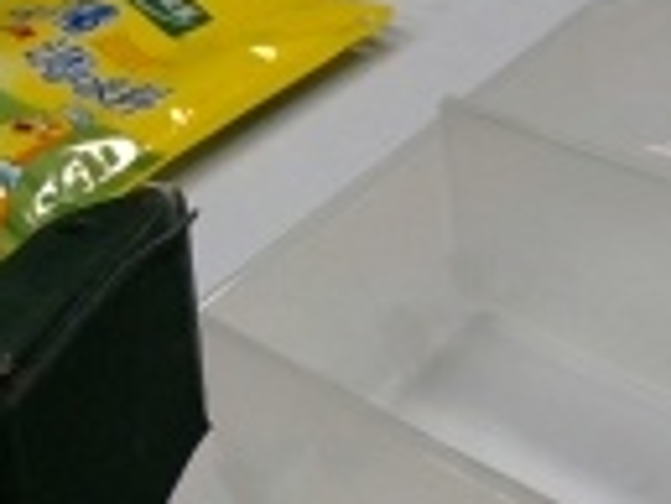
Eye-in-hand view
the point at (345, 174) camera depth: 34 cm.
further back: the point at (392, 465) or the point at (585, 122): The point at (585, 122).
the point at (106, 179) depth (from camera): 34 cm.
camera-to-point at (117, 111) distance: 36 cm.
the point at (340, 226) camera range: 24 cm.
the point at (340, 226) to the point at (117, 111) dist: 14 cm.
